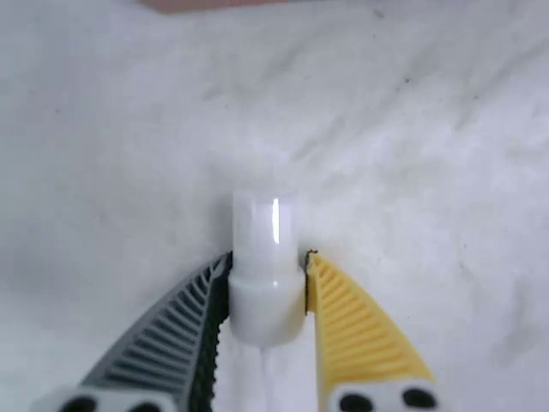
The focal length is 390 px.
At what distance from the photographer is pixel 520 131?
0.122 meters

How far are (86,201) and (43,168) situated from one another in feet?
0.052

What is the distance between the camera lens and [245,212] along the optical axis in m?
0.112

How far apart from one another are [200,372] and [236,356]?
0.181 ft

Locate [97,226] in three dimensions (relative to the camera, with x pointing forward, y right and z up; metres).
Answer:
(0.125, -0.057, -0.006)

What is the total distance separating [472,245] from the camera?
0.134 m

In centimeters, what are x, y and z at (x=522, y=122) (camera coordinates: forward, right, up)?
(12.2, 7.8, 2.7)

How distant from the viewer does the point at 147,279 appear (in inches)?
5.09

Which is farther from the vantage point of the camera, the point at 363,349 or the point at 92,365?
the point at 92,365

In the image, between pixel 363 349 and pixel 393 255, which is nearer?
pixel 363 349

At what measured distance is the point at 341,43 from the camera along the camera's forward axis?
0.115 metres

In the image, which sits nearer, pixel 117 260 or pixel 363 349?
pixel 363 349

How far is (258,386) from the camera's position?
141 mm

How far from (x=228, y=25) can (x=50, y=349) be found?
0.402 ft

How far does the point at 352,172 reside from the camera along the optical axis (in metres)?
0.123

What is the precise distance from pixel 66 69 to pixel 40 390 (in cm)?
11.1

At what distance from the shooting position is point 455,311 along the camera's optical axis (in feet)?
0.445

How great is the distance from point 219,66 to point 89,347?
0.340 ft

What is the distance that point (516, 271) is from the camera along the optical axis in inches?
5.23

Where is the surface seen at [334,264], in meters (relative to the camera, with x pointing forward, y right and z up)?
(0.136, 0.021, -0.020)
